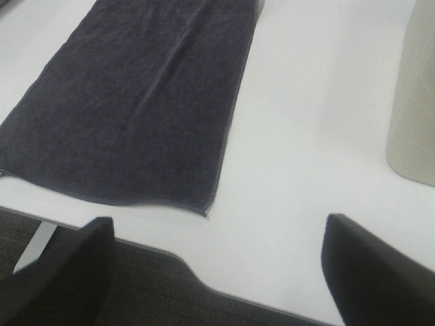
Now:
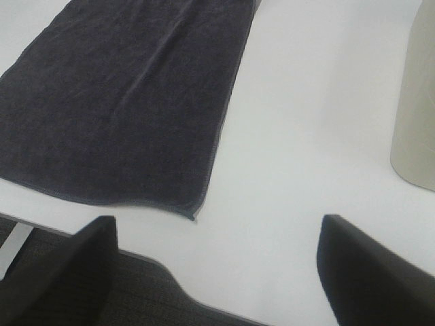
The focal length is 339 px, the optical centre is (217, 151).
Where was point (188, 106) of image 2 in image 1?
[197, 112]
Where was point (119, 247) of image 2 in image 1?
[140, 242]
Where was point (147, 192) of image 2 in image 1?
[163, 193]
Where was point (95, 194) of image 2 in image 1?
[116, 196]
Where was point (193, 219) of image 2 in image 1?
[205, 215]
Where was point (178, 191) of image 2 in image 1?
[191, 191]
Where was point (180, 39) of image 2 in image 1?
[188, 49]
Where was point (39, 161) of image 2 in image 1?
[65, 167]
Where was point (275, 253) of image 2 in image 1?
[281, 245]
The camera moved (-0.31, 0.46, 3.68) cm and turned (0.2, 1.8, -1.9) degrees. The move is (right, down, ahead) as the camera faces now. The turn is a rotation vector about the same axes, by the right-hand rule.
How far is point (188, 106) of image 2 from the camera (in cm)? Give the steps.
Same point in image 1: (197, 112)
Lens distortion: small
Without the rotation = (197, 112) rotated by (-0.2, -1.8, 1.9) degrees = (188, 112)
Shift in y = 112 − 106 = 6 px, too small to triangulate
Estimated depth ≈ 45.1 cm
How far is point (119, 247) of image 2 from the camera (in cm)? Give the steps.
Same point in image 1: (140, 242)
Lens distortion: small
Without the rotation = (140, 242) rotated by (-0.2, -1.8, 1.9) degrees = (126, 241)
Shift in x = 126 − 119 = 7 px, too small to triangulate
Estimated depth ≈ 34.7 cm
